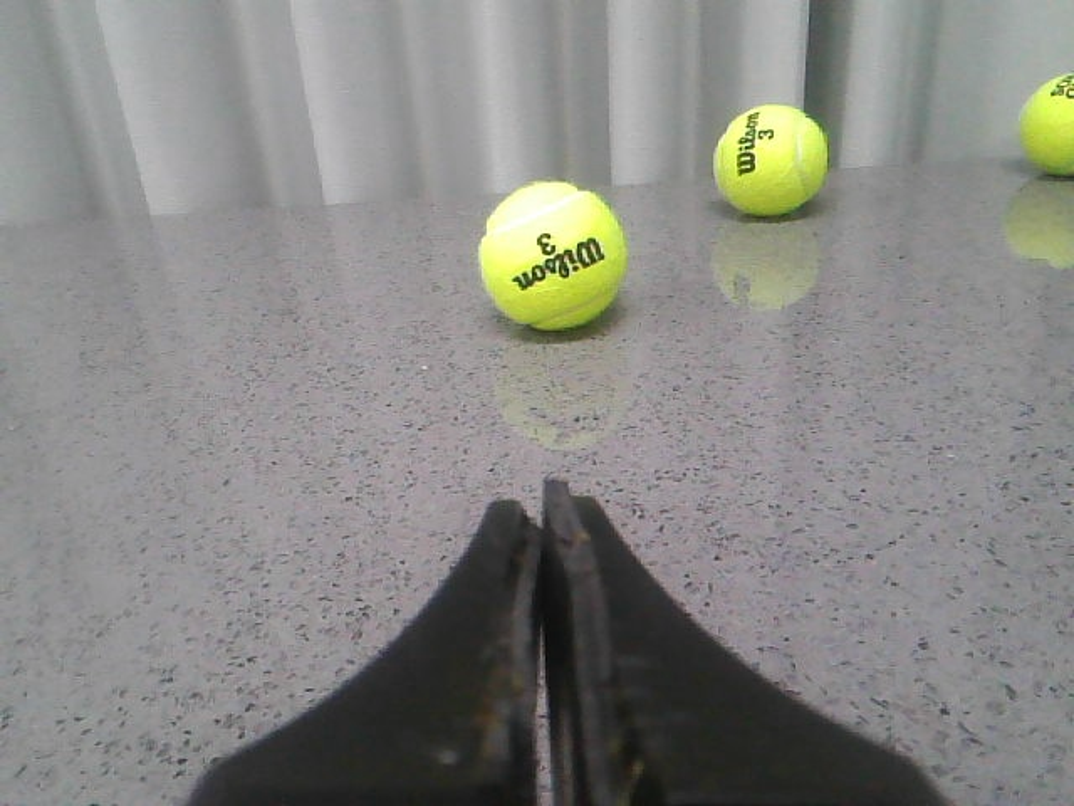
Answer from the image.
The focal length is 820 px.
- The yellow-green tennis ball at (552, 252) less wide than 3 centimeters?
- No.
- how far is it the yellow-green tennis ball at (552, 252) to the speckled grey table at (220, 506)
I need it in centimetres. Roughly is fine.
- My estimate is 16 centimeters.
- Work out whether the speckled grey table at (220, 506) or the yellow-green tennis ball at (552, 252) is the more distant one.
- The farther one is the yellow-green tennis ball.
